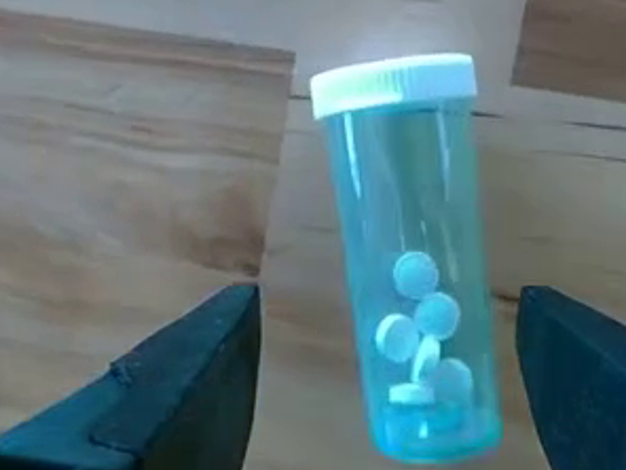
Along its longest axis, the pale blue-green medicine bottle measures 6.6 centimeters.
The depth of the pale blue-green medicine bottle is 10.9 centimeters.
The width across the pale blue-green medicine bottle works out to 2.3 centimeters.
